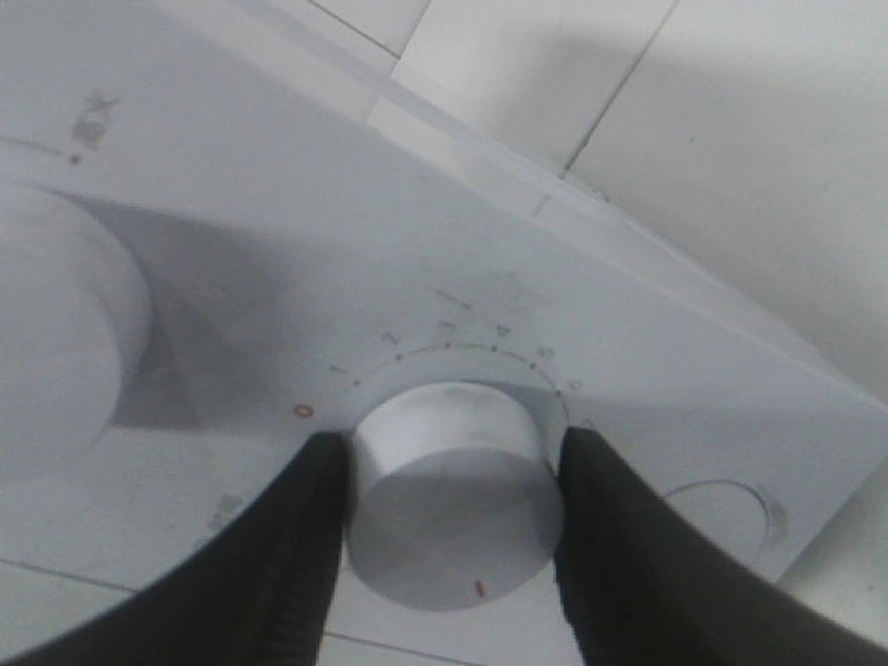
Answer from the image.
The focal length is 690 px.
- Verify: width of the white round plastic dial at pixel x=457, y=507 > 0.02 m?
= Yes.
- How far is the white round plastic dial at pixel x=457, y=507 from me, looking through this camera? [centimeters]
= 10.7
